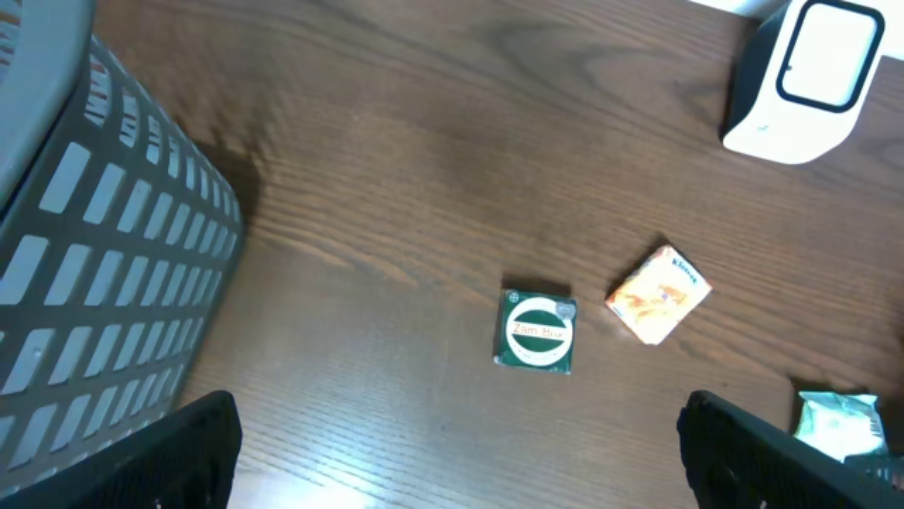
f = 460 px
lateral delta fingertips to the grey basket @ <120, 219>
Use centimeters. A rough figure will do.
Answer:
left 15 centimeters
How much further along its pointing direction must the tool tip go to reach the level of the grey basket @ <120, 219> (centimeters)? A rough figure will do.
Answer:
around 12 centimeters
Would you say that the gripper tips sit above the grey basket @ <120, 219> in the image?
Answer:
no
